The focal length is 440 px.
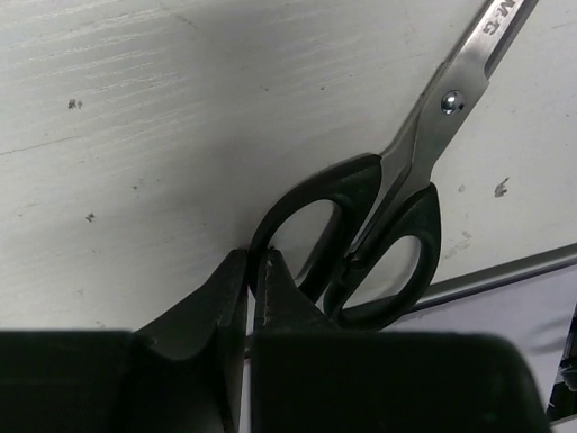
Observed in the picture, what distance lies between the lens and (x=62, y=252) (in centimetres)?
13.6

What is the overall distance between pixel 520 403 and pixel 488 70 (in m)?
0.12

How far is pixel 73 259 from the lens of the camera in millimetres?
138

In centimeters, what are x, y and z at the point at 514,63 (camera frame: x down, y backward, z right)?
(-4.6, -13.3, 6.7)

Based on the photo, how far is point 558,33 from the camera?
13.0 cm

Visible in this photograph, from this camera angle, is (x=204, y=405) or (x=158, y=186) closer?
(x=204, y=405)

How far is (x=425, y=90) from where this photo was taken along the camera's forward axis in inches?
5.17

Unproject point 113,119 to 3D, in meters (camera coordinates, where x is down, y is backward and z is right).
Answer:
(-0.026, -0.117, -0.048)

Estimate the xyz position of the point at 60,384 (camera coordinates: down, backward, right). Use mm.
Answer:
(12, -32, -17)

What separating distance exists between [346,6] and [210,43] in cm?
3.7

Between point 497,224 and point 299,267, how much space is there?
0.247ft

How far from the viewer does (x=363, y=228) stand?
6.05 inches

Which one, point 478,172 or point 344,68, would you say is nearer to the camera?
point 344,68

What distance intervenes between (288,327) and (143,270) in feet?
0.26

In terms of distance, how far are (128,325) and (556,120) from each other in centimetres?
16.2

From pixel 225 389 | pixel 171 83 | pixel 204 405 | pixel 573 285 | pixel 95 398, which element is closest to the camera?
pixel 95 398

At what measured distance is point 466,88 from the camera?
5.18 inches

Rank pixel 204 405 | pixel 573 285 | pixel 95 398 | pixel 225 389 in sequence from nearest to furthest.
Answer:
pixel 95 398
pixel 204 405
pixel 225 389
pixel 573 285

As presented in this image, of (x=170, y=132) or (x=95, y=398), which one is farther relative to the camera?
(x=170, y=132)

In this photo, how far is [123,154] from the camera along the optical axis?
0.12 metres

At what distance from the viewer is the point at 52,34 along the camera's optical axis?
0.340 feet

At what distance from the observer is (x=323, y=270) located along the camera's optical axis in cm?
15.6
